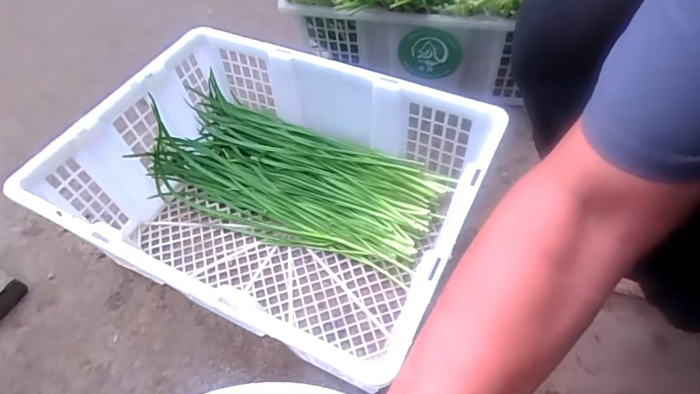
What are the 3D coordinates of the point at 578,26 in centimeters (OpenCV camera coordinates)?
(15.3, -11.4, 29.2)

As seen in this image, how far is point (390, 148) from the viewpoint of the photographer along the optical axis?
63.7 cm

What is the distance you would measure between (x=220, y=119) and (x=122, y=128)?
5.86 inches

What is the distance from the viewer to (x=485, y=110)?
50.8 centimetres

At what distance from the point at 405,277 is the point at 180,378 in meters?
0.291

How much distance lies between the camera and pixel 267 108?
2.293 ft

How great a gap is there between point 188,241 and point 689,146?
22.82 inches

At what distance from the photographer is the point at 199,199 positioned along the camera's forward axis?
25.87 inches

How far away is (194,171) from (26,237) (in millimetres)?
253

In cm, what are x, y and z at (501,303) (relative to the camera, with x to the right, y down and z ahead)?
(7.5, 5.3, 21.6)

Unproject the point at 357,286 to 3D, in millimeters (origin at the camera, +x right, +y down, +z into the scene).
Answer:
(10, 115, 568)

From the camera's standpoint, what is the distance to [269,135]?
2.202 ft

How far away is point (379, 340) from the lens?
0.522 m

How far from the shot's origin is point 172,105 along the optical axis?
0.641 m

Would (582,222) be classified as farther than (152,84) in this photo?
No

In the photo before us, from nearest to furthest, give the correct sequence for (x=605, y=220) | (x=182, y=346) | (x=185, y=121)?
(x=605, y=220)
(x=182, y=346)
(x=185, y=121)

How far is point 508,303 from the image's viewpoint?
0.215 meters

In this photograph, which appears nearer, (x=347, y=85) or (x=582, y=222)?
(x=582, y=222)

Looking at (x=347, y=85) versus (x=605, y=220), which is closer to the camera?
(x=605, y=220)

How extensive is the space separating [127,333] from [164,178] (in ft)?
0.728

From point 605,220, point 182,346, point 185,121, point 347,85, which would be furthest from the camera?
point 185,121

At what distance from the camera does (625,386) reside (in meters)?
0.468

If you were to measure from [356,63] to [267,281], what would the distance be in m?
0.383
